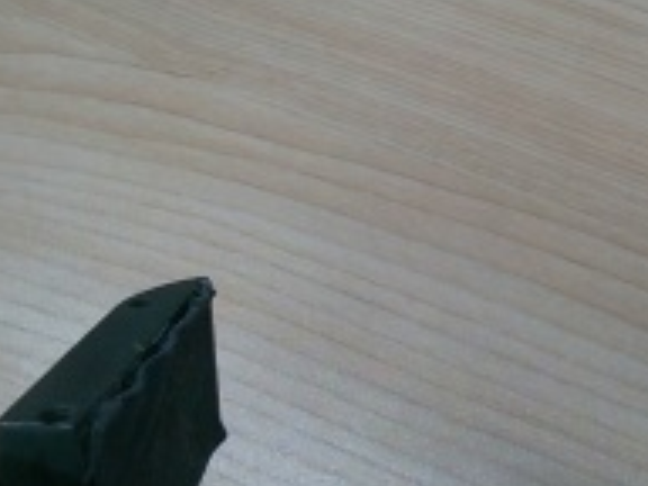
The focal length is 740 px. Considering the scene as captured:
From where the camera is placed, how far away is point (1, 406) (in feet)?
0.50

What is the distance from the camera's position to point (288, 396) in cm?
14.7

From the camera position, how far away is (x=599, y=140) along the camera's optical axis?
17.9cm

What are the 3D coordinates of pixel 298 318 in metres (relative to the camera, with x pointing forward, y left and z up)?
(0.157, 0.005, -0.016)

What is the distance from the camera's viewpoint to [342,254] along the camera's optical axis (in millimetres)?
166

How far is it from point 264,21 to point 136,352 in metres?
0.15

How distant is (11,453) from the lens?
0.223ft

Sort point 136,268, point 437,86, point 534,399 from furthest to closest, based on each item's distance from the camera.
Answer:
point 437,86, point 136,268, point 534,399

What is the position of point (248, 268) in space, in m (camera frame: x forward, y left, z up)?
(0.166, 0.016, -0.006)

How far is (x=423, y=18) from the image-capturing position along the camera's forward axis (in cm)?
21.2

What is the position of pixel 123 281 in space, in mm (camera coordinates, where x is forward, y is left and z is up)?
(167, 43, -9)

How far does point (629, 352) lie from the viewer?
0.475 ft

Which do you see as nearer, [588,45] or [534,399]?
[534,399]

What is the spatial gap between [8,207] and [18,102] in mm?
35

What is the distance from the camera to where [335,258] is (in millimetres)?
165

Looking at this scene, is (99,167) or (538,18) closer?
(99,167)

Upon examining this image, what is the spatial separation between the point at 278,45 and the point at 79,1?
63 millimetres

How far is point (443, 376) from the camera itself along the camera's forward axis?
0.479 feet

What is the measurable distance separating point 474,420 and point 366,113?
0.09 meters

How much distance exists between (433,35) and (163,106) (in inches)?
3.00

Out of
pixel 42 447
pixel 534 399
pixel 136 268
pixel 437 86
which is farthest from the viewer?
pixel 437 86

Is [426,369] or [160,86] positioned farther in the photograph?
[160,86]

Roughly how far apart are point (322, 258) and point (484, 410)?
0.163 feet
